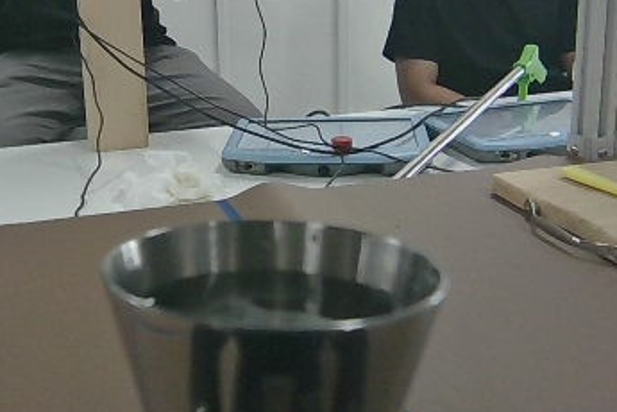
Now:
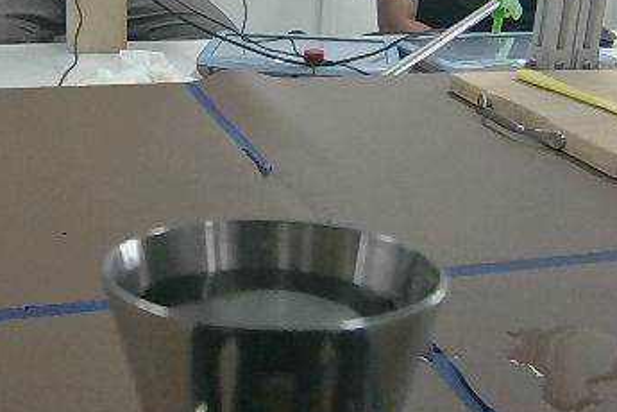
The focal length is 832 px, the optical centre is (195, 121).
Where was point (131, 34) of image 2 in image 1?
[152, 124]
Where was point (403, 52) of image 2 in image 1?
[432, 132]
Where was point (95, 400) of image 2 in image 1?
out of view
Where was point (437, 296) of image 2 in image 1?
on the gripper
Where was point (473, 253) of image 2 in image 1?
out of view
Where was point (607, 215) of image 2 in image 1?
out of view
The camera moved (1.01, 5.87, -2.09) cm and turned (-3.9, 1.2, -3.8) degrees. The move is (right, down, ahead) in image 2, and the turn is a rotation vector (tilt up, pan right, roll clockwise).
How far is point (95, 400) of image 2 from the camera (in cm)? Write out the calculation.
Match in image 1: out of view, so can't triangulate
Depth ~ 32.3 cm
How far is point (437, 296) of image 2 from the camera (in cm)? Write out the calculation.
Match in image 1: it moves with the camera, so can't triangulate
Depth ~ 15.9 cm
